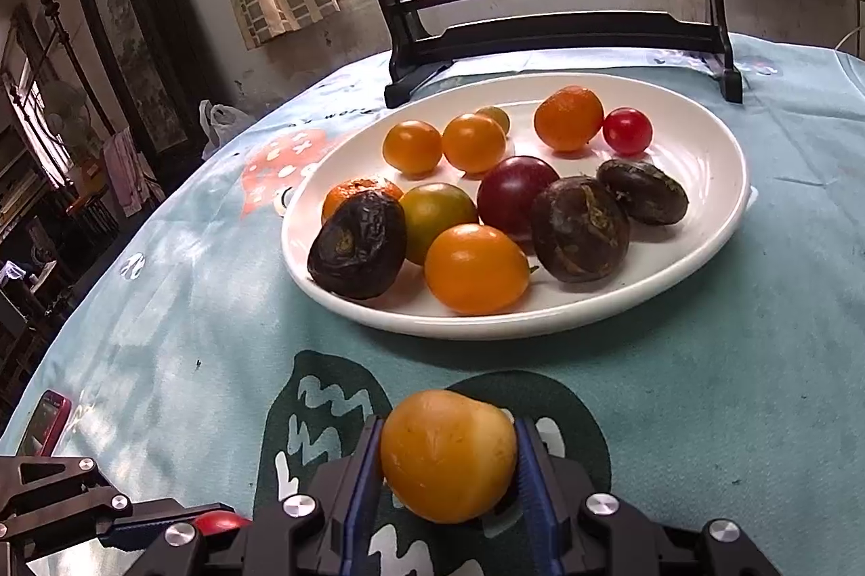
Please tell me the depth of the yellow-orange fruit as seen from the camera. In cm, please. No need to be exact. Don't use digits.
ten centimetres
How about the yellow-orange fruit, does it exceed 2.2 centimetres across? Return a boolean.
true
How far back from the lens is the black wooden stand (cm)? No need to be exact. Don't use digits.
thirty-five centimetres
